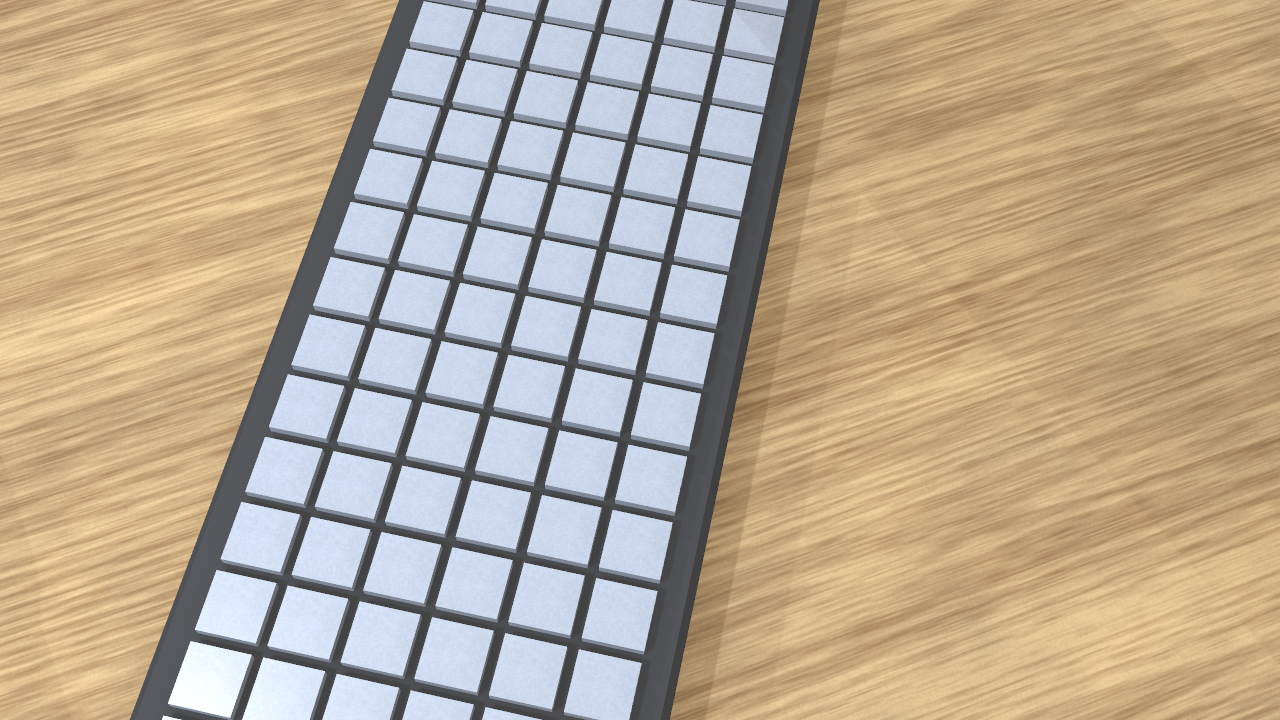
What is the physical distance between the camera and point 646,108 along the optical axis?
1.449ft

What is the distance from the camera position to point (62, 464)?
0.406 metres

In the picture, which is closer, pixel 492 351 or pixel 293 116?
pixel 492 351

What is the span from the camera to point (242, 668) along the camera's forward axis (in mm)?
364

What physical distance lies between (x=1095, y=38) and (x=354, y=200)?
24.3 cm

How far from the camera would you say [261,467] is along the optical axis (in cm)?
38.8

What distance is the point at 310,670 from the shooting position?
1.193ft

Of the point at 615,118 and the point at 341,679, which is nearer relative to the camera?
the point at 341,679

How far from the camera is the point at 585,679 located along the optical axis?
36.4cm

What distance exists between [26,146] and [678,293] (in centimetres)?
20.9

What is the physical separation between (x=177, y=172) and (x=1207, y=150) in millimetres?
319

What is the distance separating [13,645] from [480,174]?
0.590ft

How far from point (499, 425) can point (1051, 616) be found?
0.510ft

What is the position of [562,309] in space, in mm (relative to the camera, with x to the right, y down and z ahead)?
(-22, -14, 410)

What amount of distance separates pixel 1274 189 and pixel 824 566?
0.190 meters

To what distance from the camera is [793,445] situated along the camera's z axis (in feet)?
1.349

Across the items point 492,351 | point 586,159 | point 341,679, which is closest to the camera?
point 341,679

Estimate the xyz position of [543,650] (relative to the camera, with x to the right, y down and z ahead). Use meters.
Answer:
(-0.024, 0.072, 0.367)

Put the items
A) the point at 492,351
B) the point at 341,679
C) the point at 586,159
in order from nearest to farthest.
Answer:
the point at 341,679, the point at 492,351, the point at 586,159

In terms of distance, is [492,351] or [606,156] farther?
[606,156]

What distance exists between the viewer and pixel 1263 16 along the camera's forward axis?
48.3cm

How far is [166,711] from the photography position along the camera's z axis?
1.187 ft

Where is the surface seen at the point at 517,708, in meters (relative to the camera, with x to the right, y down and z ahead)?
(-0.030, 0.086, 0.363)
